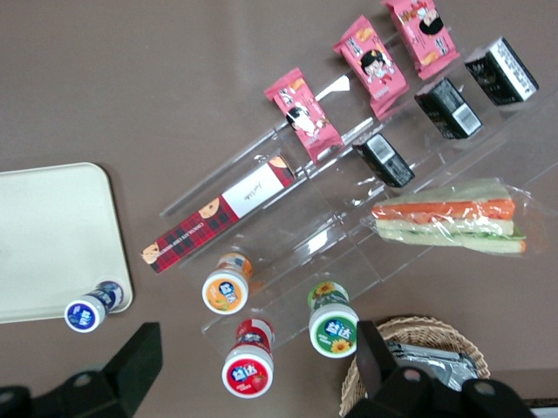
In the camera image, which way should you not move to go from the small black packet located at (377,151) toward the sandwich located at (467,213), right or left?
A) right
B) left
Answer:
B
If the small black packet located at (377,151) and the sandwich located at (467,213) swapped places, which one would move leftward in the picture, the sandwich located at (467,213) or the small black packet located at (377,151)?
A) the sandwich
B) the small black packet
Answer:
A
